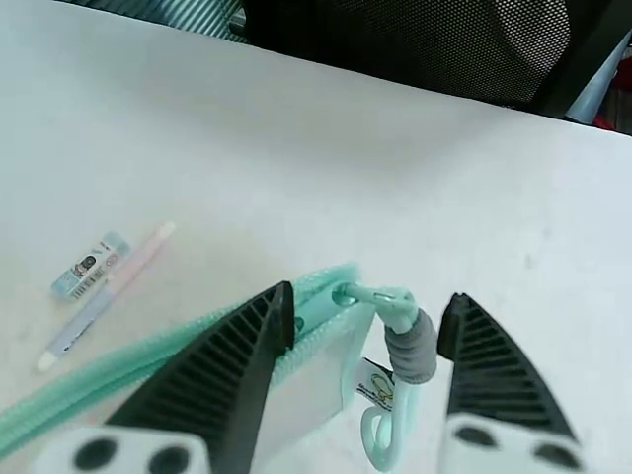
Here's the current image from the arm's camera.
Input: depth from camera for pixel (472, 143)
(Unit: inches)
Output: 14.4 inches
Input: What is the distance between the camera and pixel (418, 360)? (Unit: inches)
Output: 5.9 inches
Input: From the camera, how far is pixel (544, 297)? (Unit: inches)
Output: 12.6 inches
